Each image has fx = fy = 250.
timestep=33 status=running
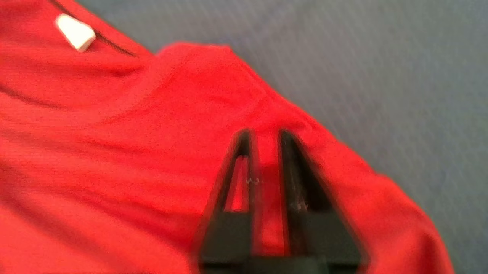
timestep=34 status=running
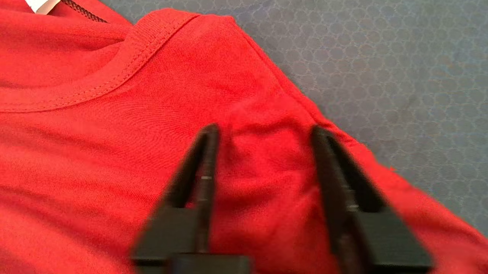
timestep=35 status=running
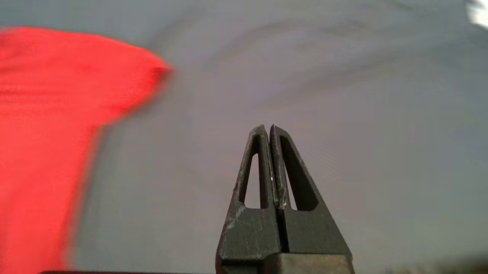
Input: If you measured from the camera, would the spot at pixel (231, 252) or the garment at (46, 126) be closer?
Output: The spot at pixel (231, 252) is closer.
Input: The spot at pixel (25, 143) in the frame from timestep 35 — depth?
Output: About 38.0 cm from the camera.
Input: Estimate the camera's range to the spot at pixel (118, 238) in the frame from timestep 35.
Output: Close to 35.4 cm.
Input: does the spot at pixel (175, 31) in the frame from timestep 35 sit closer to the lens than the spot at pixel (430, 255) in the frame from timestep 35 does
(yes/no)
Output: no
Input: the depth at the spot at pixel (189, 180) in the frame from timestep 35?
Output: 38.7 cm.
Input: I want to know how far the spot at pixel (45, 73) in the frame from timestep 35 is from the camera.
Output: The depth is 41.6 cm.
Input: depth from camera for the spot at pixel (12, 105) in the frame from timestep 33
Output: Somewhere near 15.8 cm.
